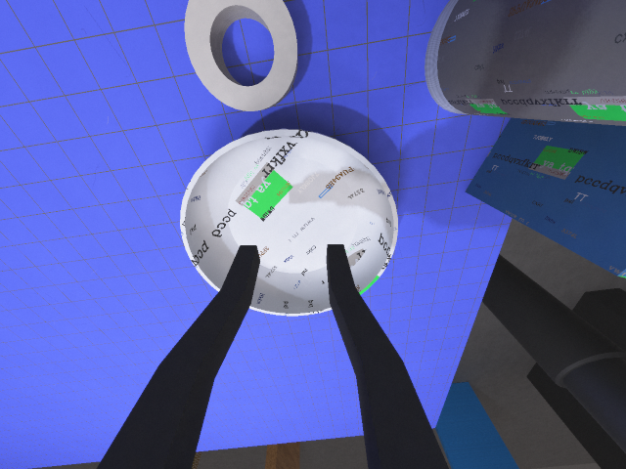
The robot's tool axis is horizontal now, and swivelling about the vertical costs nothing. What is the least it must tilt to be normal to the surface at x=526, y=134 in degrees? 0°
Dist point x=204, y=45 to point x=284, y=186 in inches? 3.3 in
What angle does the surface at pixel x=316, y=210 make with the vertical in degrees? 90°
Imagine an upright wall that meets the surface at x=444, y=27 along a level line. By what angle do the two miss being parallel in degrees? 1°
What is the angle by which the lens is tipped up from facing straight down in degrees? 31°
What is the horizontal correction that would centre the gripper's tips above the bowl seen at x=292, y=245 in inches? 0.4 in
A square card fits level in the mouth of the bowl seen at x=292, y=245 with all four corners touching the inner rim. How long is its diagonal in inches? 5.4 in
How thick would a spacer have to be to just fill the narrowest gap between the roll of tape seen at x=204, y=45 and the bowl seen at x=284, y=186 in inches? 0.5 in
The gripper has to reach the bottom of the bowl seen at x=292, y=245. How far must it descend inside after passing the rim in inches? 1.2 in
